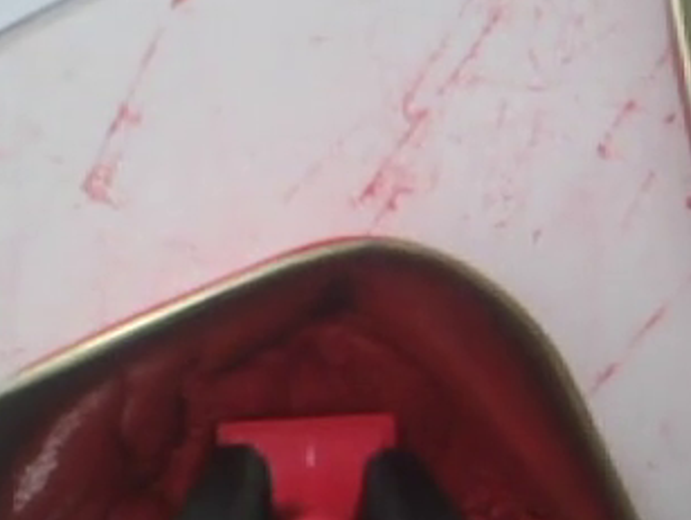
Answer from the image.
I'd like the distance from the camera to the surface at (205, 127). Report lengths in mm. 125 mm
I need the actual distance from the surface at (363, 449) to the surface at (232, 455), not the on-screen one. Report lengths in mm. 13 mm
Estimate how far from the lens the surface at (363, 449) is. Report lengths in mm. 113 mm
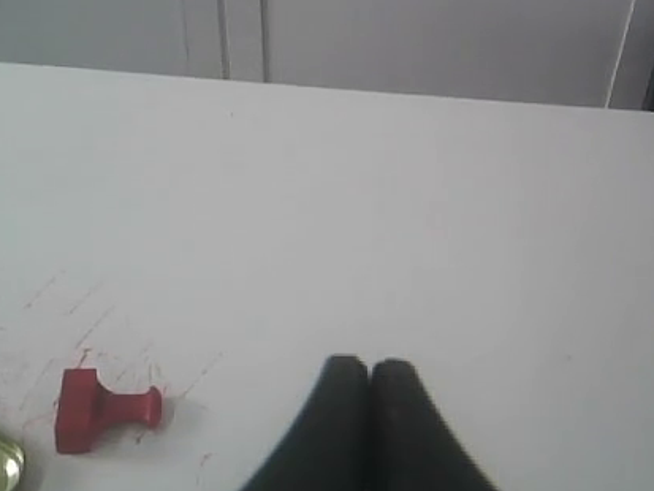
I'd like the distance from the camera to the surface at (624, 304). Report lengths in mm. 521 mm
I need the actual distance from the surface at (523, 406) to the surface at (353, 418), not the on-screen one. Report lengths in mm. 386 mm
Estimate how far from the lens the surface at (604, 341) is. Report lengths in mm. 495 mm
